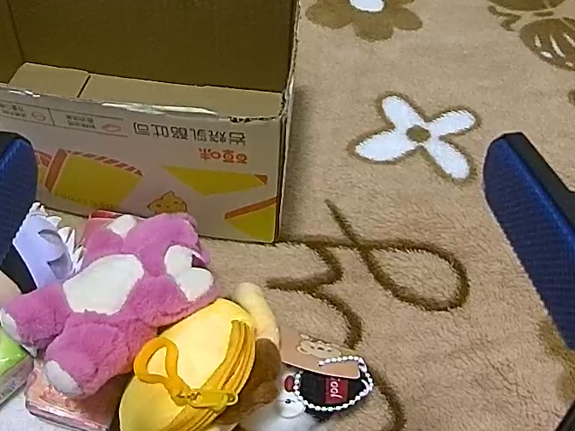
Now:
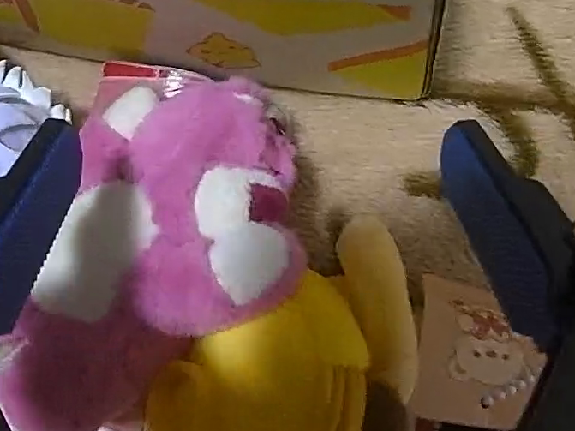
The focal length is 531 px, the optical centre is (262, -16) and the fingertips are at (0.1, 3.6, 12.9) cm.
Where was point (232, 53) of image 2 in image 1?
[174, 205]
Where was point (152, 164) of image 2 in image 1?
[140, 245]
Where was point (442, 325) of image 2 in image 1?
[292, 335]
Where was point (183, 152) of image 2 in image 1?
[157, 240]
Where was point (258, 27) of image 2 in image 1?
[191, 188]
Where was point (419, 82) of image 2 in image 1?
[272, 231]
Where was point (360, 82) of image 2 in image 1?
[240, 230]
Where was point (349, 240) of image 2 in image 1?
[239, 291]
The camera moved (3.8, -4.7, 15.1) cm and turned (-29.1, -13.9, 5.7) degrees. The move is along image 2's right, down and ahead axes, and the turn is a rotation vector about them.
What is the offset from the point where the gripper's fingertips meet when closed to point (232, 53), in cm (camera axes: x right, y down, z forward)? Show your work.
Same point in image 1: (174, 205)
Lens distortion: too large to triangulate
Estimated depth: about 15.7 cm
Right of the camera = (x - centre x) * depth / focal length = (232 - 262) * 15.7 / 531 = -0.9 cm
Down from the camera = (y - centre y) * depth / focal length = (53 - (-16)) * 15.7 / 531 = 2.0 cm
From the fingertips = (right, down, depth) - fingertips = (-0.9, 2.0, 15.7) - (0.1, 3.6, 12.9) = (-1.0, -1.6, 2.8) cm
Between the fingers? no
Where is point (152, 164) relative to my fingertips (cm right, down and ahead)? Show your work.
Same point in image 1: (140, 245)
Lens distortion: too large to triangulate
Estimated depth: about 12.9 cm
Right of the camera: about -2.8 cm
Down from the camera: about 4.6 cm
From the fingertips = (right, down, depth) - fingertips = (-2.8, 4.6, 12.9) - (0.1, 3.6, 12.9) = (-2.9, 1.0, 0.0) cm
Between the fingers? maybe
